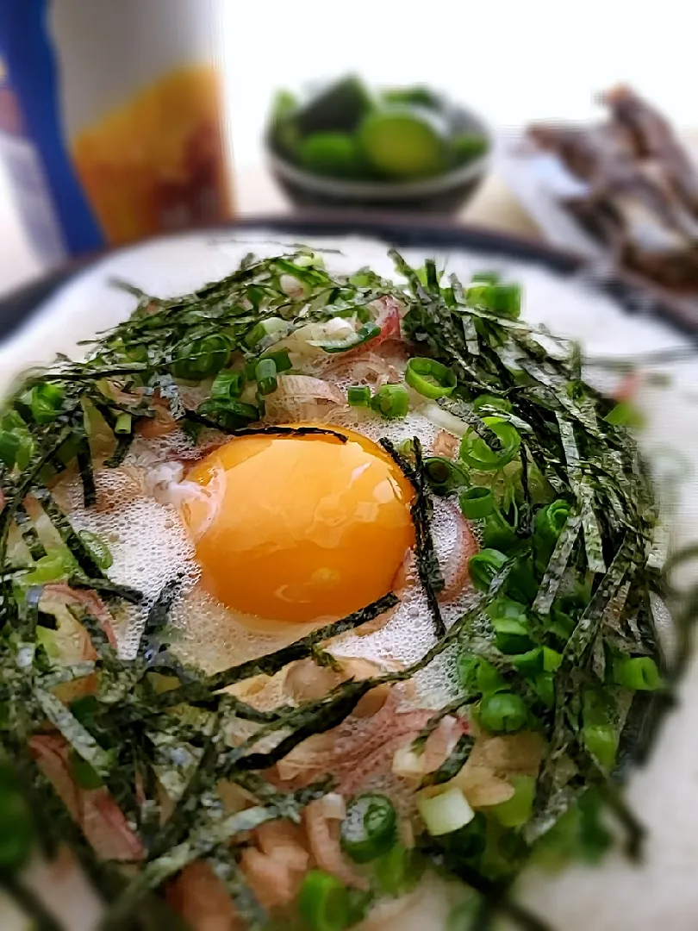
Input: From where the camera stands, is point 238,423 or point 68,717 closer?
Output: point 68,717
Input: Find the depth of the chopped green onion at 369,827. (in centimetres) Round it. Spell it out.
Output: twenty-one centimetres
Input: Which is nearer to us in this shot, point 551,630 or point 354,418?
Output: point 551,630
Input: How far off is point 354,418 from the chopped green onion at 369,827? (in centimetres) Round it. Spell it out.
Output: eight centimetres
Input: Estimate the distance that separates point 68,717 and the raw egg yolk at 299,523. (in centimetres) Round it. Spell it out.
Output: five centimetres
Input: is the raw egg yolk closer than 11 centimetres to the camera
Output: nope
